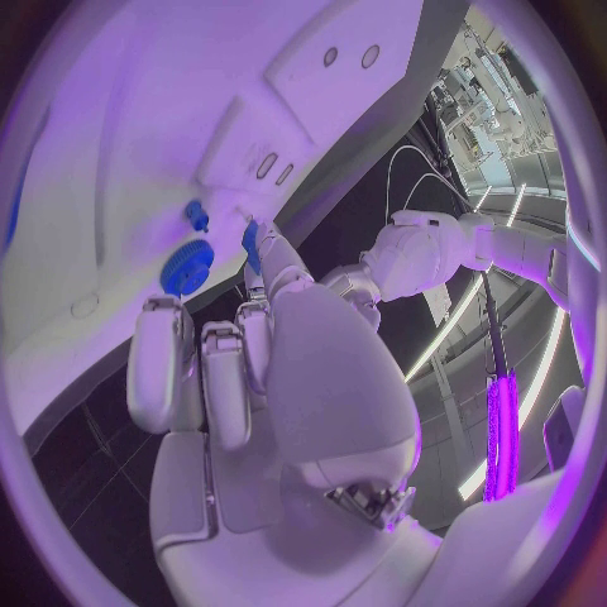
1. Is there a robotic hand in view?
Yes, a pale robotic hand with jointed fingers fills much of the foreground.
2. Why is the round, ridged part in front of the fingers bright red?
The round, ridged part is actually blue, not red.
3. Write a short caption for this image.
Robot hand reaching toward small parts on a table
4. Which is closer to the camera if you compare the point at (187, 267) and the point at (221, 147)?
point at (221, 147)
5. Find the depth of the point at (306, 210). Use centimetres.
36.8
